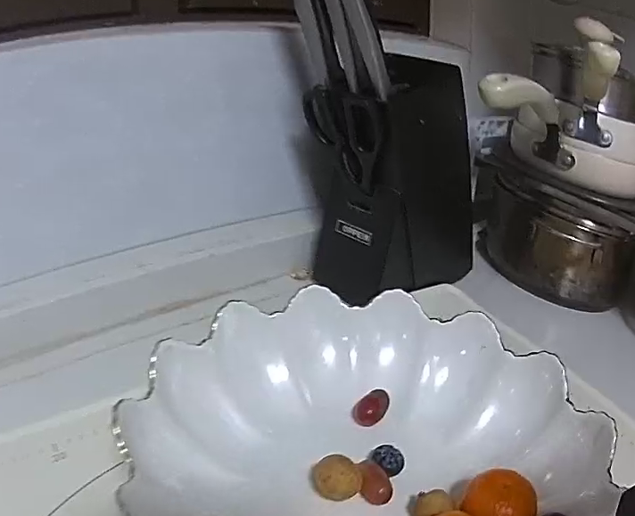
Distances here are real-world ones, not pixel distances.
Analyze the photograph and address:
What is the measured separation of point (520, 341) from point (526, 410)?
170mm

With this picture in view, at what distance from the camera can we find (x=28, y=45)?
14.14 inches

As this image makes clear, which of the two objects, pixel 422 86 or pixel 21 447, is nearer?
pixel 21 447

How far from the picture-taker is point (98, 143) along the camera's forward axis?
1.336ft

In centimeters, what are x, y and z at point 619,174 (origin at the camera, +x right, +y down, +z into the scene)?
(33.3, -11.1, 53.6)

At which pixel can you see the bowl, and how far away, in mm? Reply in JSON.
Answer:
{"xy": [259, 389], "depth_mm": 352}

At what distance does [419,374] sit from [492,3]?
52.8cm

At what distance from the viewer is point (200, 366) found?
32.8cm

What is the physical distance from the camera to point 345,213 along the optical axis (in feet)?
1.69

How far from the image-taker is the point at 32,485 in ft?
0.93

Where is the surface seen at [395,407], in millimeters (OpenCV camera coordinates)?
(57, 101, 372)

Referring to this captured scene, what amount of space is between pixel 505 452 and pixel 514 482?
6.3 cm

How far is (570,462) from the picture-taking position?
299 mm

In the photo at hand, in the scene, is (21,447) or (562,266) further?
(562,266)

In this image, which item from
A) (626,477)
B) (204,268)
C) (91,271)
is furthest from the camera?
(204,268)

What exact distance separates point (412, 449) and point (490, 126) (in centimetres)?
43.4

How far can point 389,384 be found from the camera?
38.0cm

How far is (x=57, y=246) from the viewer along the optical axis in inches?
16.20
